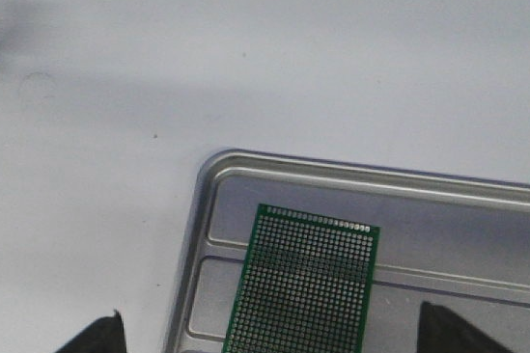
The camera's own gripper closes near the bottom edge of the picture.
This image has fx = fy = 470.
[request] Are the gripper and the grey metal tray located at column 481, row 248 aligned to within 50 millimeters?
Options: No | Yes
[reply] No
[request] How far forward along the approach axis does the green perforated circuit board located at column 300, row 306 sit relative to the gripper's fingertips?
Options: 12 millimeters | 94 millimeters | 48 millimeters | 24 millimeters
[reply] 94 millimeters
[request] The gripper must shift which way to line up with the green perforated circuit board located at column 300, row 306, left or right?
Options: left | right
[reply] right
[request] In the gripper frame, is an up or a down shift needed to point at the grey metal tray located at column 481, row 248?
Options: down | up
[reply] down
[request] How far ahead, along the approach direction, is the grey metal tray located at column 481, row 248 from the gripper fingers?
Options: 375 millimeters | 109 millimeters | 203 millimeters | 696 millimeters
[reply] 109 millimeters
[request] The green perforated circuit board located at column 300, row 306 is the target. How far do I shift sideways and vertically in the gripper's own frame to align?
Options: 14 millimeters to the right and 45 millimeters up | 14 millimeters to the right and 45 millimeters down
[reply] 14 millimeters to the right and 45 millimeters down
